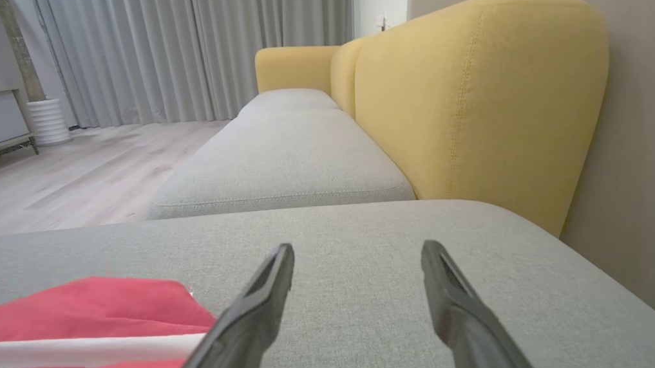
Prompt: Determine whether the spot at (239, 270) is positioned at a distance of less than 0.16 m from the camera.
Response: Nope

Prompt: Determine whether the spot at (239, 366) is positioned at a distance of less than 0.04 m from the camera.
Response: Nope

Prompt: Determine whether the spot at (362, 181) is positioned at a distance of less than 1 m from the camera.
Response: Yep

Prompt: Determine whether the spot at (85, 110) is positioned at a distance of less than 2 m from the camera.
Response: Nope

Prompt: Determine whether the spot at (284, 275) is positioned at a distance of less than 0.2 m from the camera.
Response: Yep

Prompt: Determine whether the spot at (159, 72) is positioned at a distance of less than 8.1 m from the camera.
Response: Yep

